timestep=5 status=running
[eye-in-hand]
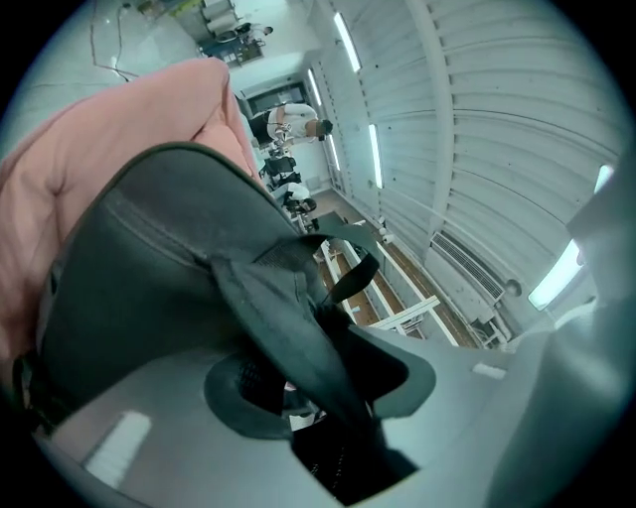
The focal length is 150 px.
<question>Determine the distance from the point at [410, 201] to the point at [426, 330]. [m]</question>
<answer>around 2.34m</answer>
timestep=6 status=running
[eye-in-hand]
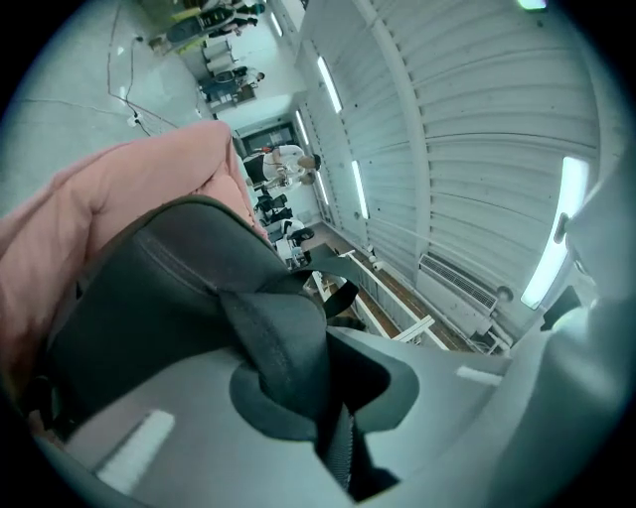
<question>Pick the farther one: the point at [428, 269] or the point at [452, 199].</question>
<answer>the point at [428, 269]</answer>
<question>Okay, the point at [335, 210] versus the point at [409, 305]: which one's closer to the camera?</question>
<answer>the point at [409, 305]</answer>
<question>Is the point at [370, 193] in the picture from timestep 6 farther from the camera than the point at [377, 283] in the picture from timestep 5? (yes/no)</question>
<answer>yes</answer>
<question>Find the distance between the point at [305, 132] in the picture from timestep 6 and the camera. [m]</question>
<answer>around 4.15m</answer>
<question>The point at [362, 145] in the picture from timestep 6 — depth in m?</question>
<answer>around 2.73m</answer>
